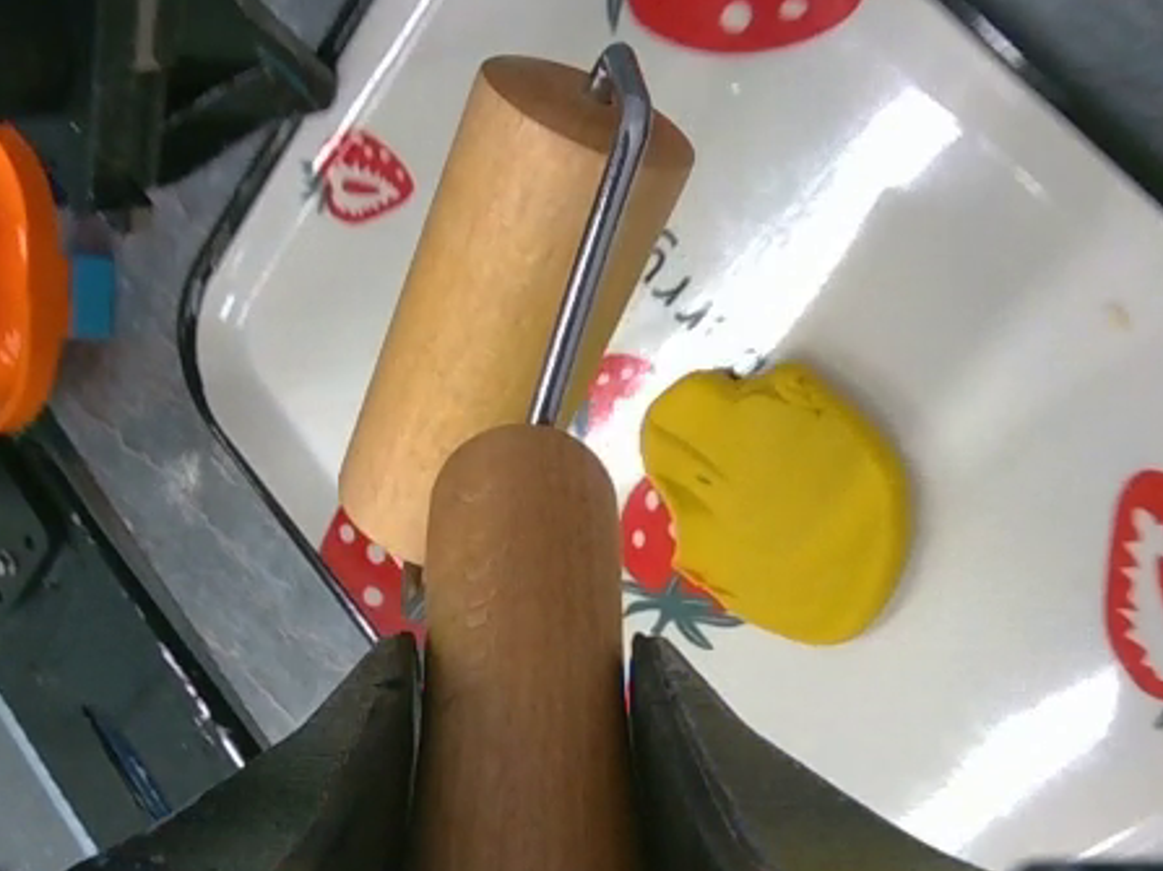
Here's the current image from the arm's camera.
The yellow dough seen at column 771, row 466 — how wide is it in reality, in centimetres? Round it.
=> 9
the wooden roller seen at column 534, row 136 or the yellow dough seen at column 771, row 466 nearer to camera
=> wooden roller
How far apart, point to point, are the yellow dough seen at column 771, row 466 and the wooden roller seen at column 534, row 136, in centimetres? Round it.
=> 16
